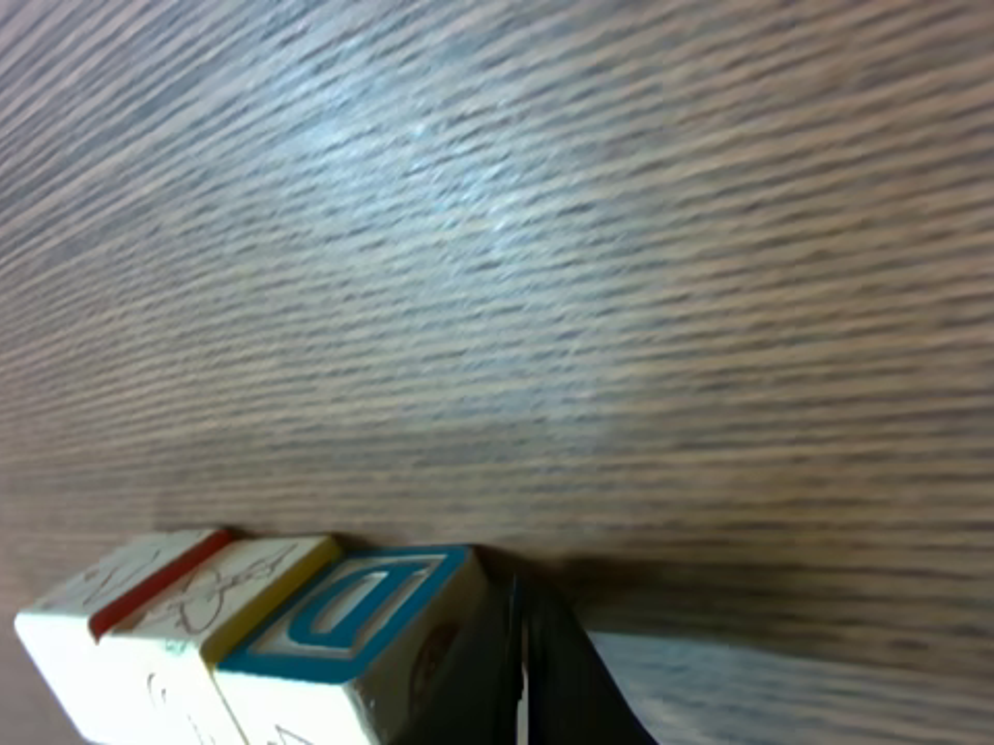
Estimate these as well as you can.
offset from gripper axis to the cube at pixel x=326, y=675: Left: 26 millimeters, then down: 1 millimeter
